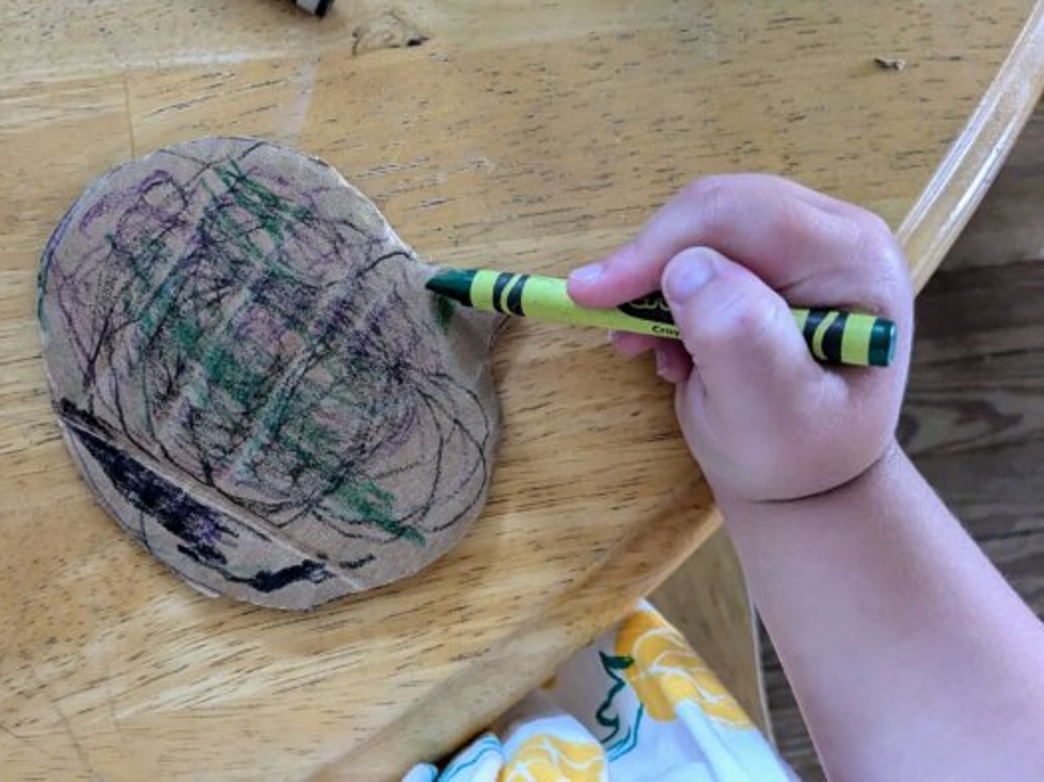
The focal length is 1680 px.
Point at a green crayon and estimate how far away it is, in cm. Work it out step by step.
Pixel: (657, 315)
Edges: (426, 283), (891, 343)
Span in the image = sqrt((891 - 426)^2 + (343 - 283)^2) = 469 px
Physical span: about 9.0 cm
Depth = focal length * physical span / span in the image = 1680 * 9.0 / 469 = 32.2 cm
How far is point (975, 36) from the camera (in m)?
0.349
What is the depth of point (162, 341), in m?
0.347
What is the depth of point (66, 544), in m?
0.346
